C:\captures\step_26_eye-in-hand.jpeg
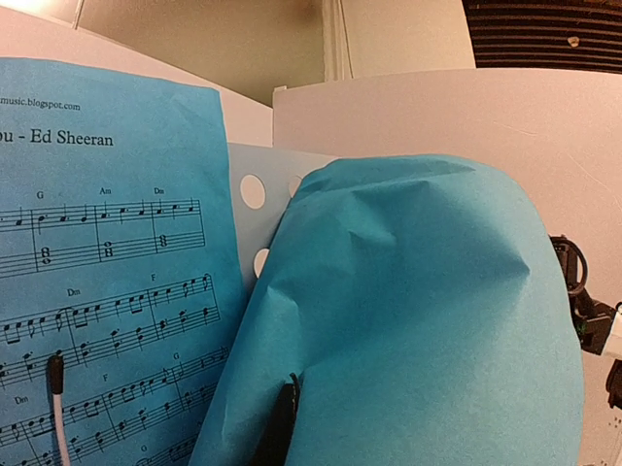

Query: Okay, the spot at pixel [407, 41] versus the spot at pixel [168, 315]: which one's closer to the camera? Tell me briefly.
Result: That's the spot at pixel [168, 315].
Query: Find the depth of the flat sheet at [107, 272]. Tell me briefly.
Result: It's about 10.8 centimeters away.
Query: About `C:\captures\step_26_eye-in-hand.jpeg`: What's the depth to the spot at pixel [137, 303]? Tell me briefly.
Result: Roughly 11.6 centimeters from the viewpoint.
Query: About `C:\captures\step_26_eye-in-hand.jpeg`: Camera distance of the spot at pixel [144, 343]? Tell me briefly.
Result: 11.5 centimeters, roughly.
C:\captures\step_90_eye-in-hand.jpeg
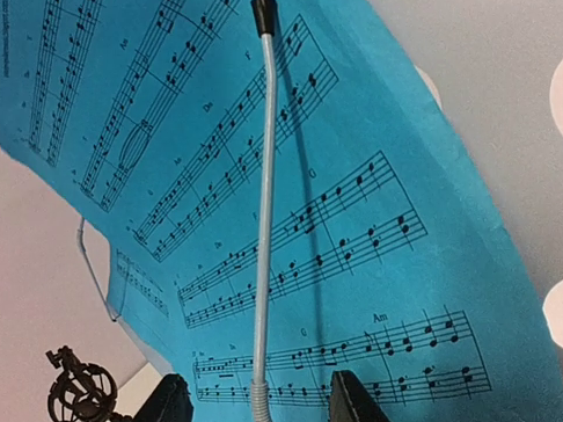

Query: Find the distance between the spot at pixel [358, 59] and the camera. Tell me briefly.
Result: That's 8.3 centimeters.
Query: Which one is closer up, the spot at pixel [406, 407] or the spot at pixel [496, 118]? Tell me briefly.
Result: The spot at pixel [496, 118] is the nearer one.
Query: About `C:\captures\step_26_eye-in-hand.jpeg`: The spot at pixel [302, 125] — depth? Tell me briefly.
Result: The depth is 73.8 centimeters.
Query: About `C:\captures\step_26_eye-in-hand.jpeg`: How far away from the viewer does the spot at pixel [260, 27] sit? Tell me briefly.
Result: The depth is 80.7 centimeters.
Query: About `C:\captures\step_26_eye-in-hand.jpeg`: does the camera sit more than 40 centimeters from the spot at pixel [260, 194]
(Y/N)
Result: N
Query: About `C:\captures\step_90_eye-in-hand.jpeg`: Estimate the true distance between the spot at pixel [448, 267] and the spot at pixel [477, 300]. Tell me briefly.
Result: Roughly 1.0 centimeters.
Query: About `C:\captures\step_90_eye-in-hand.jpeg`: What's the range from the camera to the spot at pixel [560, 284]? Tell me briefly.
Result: 6.7 centimeters from the camera.
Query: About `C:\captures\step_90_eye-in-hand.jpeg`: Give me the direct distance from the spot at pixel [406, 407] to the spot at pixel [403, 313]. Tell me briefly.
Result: About 2.9 centimeters, straight-line.
